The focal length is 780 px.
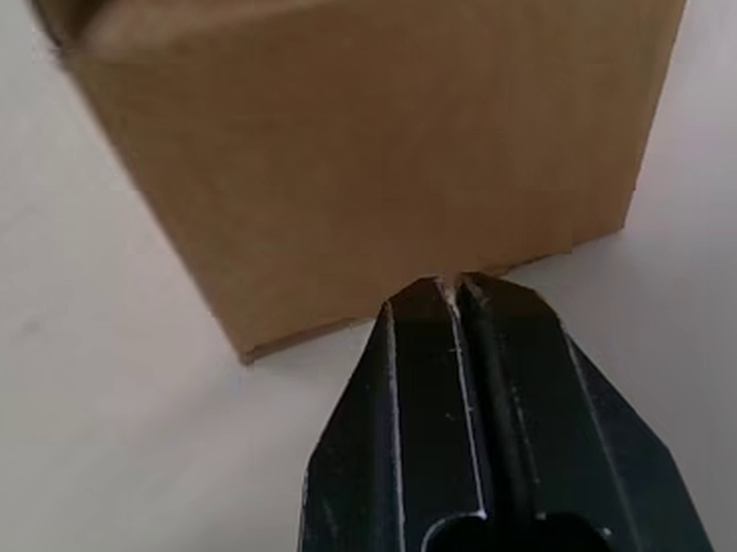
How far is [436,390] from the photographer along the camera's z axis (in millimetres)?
69

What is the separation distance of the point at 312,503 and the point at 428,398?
0.044 ft

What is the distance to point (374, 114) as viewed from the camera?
0.286ft

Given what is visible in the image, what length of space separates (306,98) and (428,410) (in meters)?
0.036

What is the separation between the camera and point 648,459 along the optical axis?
6.4 cm

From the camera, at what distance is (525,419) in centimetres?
6.5

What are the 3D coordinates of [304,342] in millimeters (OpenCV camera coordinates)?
(-10, 11, 123)

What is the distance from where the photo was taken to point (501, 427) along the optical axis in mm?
66

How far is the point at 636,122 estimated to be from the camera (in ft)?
0.343

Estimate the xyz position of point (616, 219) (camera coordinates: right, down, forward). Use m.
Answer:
(0.040, -0.009, 0.126)

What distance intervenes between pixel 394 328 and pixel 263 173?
26 millimetres

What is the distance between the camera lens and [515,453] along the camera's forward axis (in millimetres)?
63

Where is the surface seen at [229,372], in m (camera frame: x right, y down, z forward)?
(-0.022, 0.015, 0.124)

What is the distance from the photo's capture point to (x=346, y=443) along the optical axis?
0.221 feet

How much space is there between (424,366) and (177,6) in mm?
40

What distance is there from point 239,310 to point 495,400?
0.057m

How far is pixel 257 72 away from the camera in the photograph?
0.255 feet
